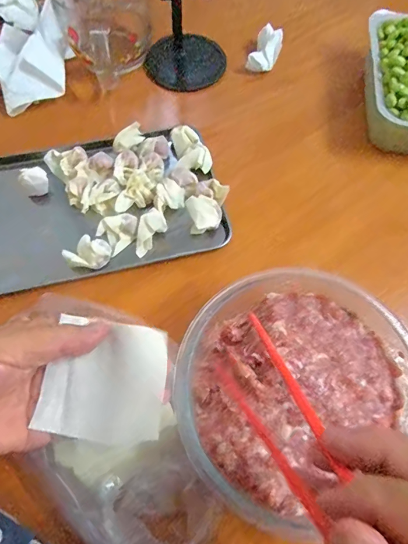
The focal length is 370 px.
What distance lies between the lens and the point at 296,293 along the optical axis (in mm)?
293

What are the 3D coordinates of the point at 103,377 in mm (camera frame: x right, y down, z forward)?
(-61, 64, 227)

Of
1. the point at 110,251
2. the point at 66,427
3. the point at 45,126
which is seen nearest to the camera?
the point at 66,427

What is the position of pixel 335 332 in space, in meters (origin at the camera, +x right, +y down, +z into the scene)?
(0.097, 0.044, 0.274)

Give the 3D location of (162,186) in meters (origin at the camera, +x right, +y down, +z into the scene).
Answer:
(-0.040, -0.082, 0.356)

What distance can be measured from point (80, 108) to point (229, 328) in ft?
1.065

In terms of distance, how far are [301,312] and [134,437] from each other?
0.480 ft

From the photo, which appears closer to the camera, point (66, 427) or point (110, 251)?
point (66, 427)

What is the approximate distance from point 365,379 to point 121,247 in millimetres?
234

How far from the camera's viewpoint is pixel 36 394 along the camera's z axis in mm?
229

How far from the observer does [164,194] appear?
35.6cm

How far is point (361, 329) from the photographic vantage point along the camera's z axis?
0.275 meters

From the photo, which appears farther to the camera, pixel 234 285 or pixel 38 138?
pixel 38 138

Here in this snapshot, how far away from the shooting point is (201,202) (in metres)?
0.348

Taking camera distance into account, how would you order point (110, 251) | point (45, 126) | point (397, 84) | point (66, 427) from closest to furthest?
point (66, 427)
point (110, 251)
point (397, 84)
point (45, 126)

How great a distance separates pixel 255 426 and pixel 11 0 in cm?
59.9

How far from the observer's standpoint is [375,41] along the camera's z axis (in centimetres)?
41.6

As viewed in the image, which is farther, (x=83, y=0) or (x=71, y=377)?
(x=83, y=0)

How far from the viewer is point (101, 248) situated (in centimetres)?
33.2

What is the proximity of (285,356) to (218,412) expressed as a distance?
0.060 meters

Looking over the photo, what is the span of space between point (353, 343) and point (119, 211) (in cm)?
23.6

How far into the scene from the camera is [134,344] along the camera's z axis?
0.742ft

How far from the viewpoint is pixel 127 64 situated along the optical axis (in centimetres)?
43.4
